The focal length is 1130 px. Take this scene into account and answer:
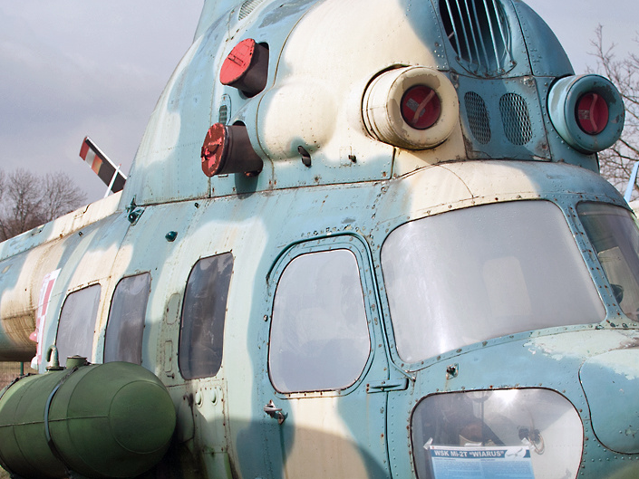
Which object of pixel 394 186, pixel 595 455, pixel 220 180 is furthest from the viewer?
pixel 220 180

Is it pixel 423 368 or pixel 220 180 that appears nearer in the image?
pixel 423 368

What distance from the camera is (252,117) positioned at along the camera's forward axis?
21.6 feet

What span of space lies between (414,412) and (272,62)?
2399 mm

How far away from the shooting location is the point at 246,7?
24.6 feet

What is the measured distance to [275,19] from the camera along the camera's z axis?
6.89 metres

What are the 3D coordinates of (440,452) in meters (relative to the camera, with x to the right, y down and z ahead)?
(0.54, 0.96, 5.09)

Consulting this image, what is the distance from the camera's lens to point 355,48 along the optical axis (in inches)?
245

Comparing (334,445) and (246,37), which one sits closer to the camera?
(334,445)

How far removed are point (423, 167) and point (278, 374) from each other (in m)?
1.29

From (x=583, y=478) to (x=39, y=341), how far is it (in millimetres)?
4673

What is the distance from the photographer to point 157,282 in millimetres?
6818

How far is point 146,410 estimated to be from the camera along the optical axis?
19.5 ft

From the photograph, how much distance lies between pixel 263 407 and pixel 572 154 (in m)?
2.18

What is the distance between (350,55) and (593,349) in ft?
7.28

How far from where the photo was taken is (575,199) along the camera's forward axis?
5.70 m

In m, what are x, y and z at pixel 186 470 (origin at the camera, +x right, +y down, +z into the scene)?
(-0.75, 1.31, 6.33)

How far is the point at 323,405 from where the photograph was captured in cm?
557

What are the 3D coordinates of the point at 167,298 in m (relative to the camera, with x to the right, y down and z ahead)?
(-0.90, 0.35, 6.66)

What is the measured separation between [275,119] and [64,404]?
6.44 feet

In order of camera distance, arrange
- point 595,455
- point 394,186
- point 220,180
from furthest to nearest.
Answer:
point 220,180
point 394,186
point 595,455

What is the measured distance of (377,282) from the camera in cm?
557

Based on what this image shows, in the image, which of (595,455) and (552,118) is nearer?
(595,455)
